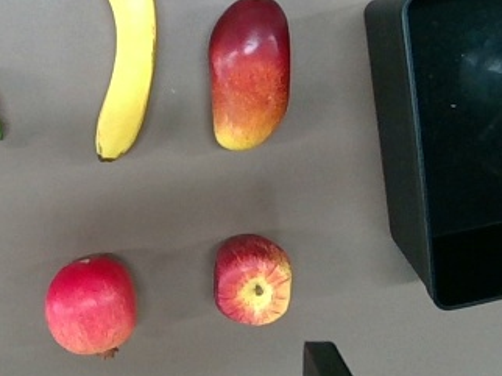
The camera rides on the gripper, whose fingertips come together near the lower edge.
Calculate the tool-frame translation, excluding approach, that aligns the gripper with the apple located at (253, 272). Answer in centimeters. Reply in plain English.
Move 7.9 cm right and 7.9 cm down.

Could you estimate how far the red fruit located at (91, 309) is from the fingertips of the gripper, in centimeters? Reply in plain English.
It measures 32.7 cm.

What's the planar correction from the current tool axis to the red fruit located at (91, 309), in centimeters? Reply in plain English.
Move 5.0 cm left and 10.7 cm down.

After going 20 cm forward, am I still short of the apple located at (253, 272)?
yes

